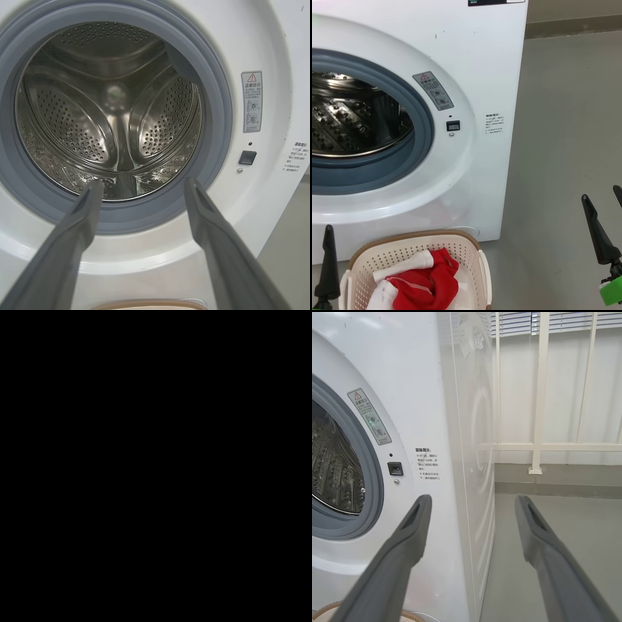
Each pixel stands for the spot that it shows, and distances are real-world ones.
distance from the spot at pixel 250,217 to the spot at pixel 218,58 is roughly 25.4 centimeters
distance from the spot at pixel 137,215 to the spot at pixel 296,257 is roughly 73.7 centimeters
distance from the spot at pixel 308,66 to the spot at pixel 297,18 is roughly 5.7 centimeters
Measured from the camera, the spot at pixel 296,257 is 77.9 centimeters away.
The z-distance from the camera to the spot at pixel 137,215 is 35.7 centimeters.
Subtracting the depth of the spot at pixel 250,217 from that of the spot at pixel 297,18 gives -13.3 centimeters.
